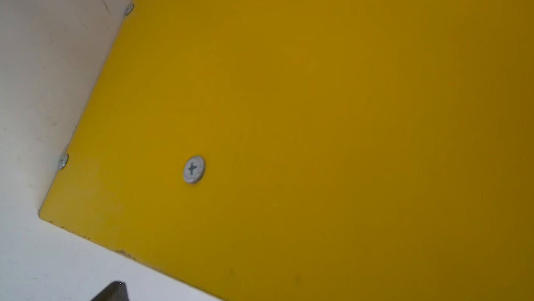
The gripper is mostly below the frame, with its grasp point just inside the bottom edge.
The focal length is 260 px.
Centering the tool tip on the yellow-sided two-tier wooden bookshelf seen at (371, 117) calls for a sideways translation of 3.2 centimeters to the right.
